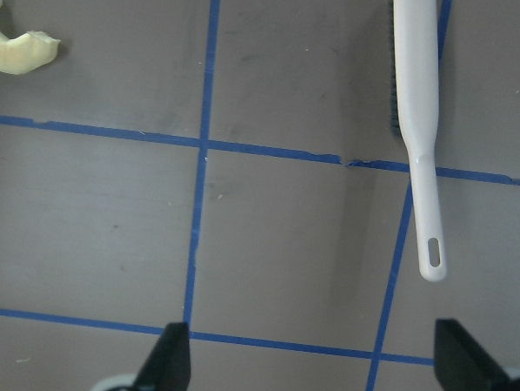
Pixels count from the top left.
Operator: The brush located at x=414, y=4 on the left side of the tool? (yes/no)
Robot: No
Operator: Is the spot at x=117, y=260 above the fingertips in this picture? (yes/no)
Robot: Yes.
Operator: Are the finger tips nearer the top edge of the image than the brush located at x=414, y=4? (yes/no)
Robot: No.
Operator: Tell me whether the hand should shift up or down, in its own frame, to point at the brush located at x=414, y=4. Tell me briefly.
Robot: Shift up.
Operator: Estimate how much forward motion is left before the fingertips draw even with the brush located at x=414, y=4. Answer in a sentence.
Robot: Along the tool axis, the brush located at x=414, y=4 sits beyond the tool tip by 23.0 cm.
